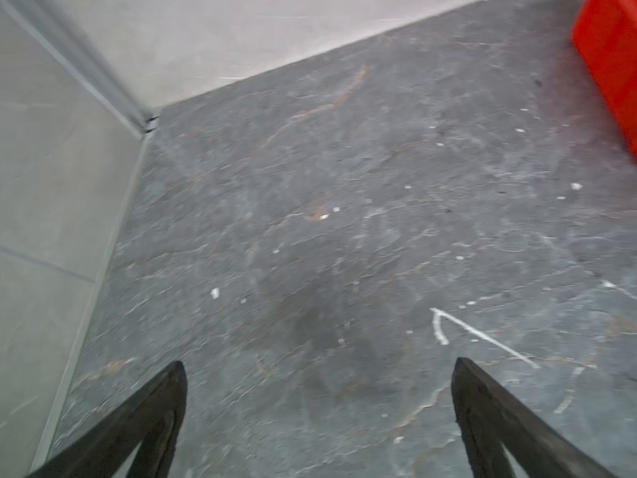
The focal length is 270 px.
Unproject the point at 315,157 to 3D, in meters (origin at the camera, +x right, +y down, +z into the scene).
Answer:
(-0.004, -0.091, 0.318)

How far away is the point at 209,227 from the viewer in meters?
0.316

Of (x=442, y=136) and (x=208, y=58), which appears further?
(x=208, y=58)

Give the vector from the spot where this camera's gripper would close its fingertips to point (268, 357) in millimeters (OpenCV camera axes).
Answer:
(-42, 46, 137)

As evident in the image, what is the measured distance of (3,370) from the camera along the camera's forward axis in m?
0.285

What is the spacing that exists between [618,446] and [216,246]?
336 mm

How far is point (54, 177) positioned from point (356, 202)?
408 millimetres

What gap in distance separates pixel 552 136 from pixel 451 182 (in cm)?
9.8

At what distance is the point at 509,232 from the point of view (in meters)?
0.220

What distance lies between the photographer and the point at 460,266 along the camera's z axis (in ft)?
0.719

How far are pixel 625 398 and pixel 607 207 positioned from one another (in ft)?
0.421

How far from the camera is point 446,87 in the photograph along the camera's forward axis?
308mm

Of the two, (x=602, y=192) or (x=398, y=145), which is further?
(x=398, y=145)

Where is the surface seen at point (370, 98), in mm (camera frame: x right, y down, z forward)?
(65, -167, 337)

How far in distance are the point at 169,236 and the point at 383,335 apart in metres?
0.271

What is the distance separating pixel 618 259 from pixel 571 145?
0.103 meters

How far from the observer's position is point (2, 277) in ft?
0.972

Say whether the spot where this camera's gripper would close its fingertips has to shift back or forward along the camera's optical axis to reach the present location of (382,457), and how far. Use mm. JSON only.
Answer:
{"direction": "forward", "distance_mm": 86}

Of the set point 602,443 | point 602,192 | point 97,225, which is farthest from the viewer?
point 97,225

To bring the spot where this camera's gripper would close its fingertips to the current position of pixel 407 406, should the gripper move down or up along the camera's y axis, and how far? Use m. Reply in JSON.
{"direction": "down", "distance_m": 0.061}

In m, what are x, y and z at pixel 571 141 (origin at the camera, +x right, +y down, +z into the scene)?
(0.228, -0.082, 0.238)

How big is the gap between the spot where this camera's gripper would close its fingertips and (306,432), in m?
0.134

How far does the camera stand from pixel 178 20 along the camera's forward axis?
37.7cm

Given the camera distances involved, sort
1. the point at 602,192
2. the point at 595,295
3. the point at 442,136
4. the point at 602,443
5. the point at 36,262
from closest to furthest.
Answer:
the point at 602,443 < the point at 595,295 < the point at 602,192 < the point at 442,136 < the point at 36,262

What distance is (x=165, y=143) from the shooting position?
42.0 centimetres

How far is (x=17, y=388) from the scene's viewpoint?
0.292 m

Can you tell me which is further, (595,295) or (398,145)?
(398,145)
